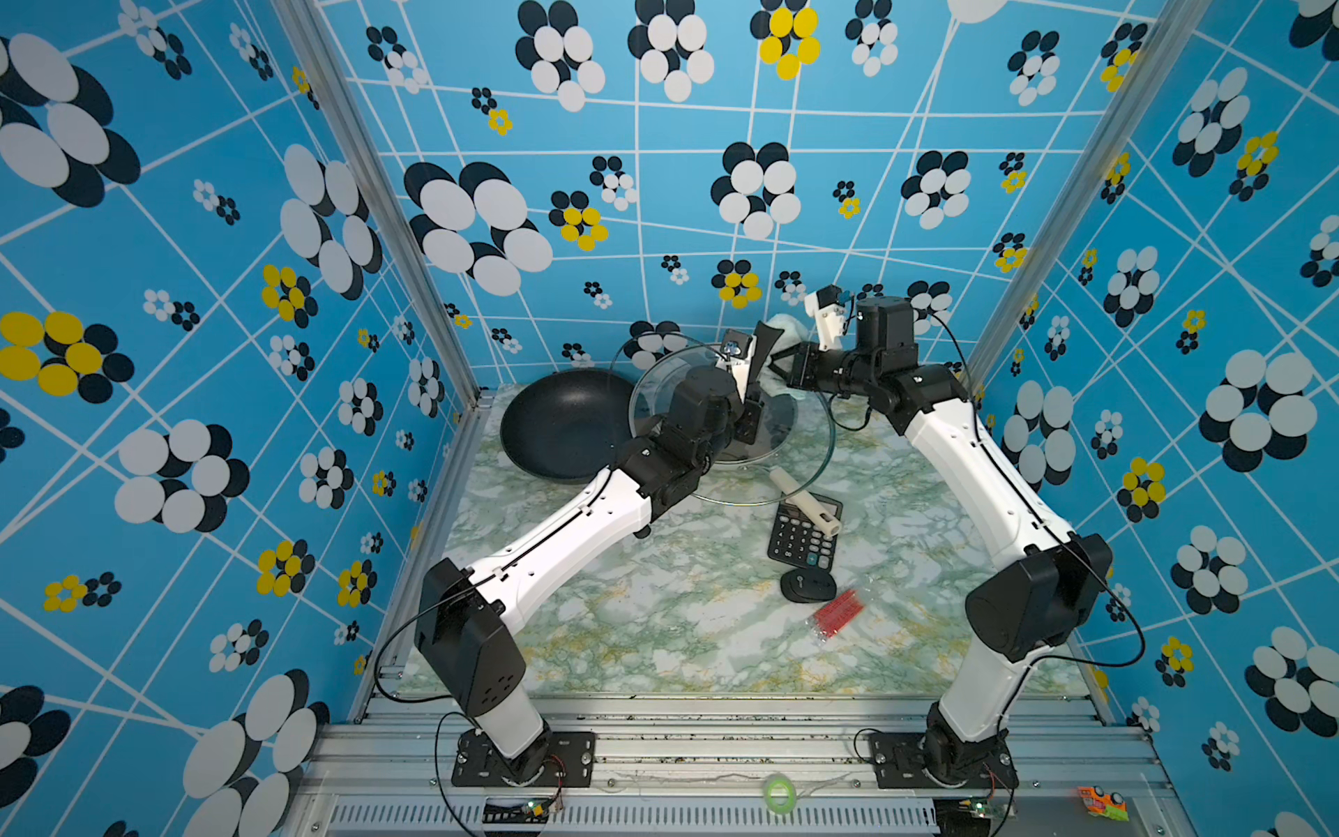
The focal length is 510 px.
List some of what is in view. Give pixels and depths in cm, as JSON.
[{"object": "black calculator", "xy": [798, 527], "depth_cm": 97.5}]
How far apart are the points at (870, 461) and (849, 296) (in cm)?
50.1
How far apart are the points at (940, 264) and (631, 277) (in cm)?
61.2
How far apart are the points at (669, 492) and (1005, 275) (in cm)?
89.0
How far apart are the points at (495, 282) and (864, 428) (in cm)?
77.8
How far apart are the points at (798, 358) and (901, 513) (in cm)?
49.6
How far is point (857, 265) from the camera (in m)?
1.017
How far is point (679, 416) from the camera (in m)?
0.543
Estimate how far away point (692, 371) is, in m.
0.563
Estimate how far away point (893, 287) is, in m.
1.058
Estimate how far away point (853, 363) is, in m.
0.669
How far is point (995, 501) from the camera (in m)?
0.494
